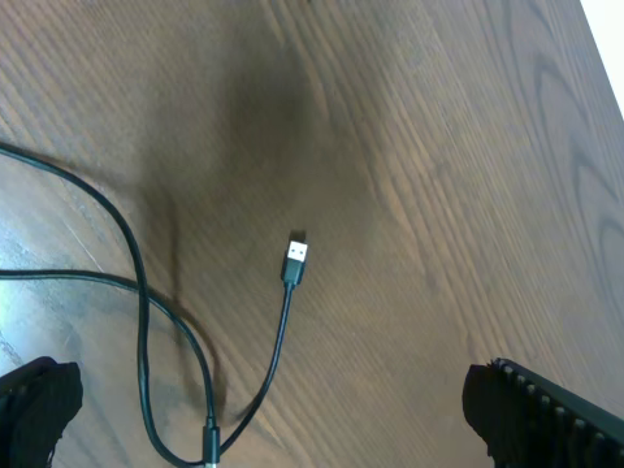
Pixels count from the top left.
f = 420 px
To grab the USB plug at (298,258), do I steer left or right? -> right
I'd like the distance from the camera to the USB plug at (298,258). I need it in centimeters. Roughly is fine. Write numbers in words. -> thirty centimetres
